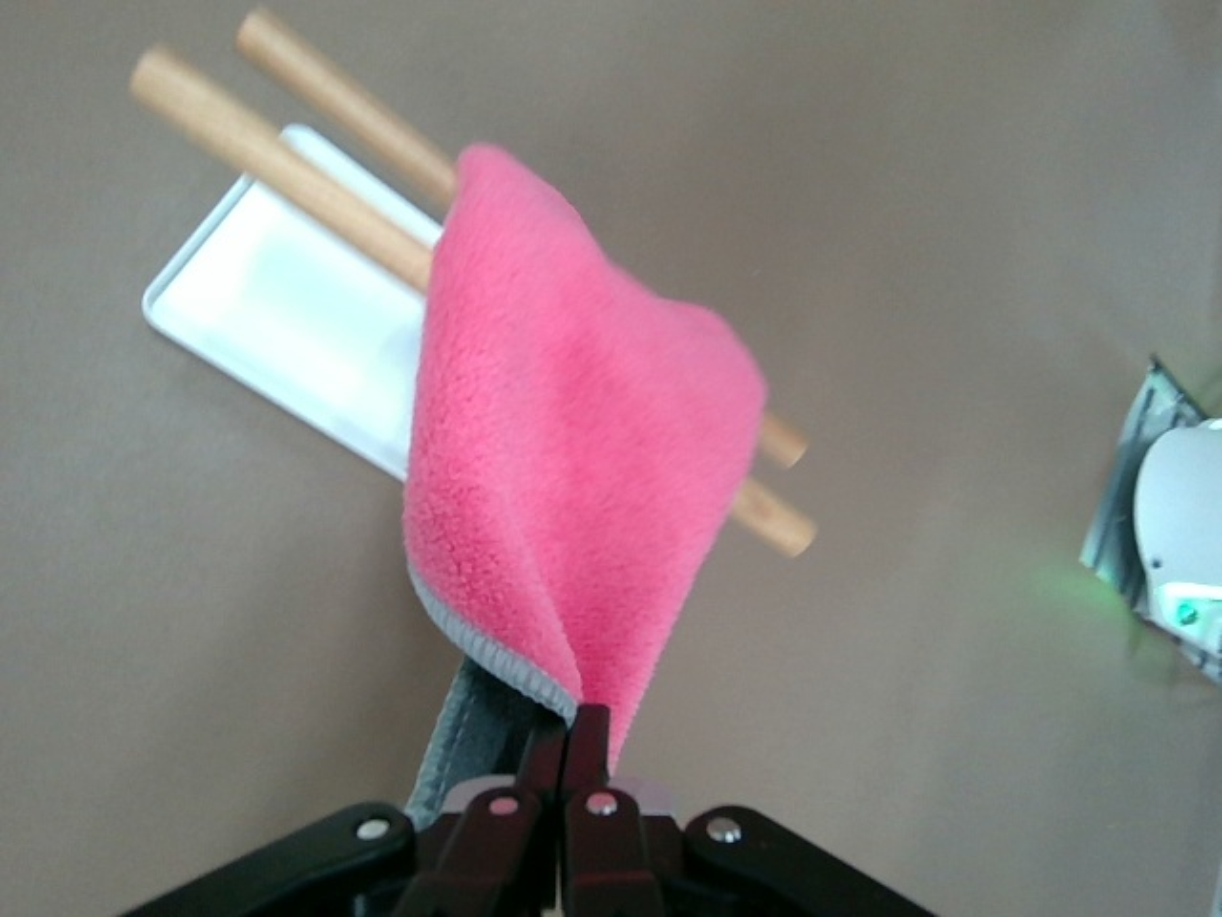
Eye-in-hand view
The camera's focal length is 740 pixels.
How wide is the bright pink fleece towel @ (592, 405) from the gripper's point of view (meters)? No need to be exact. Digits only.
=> 0.09
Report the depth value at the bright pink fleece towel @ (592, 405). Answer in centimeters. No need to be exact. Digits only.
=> 20
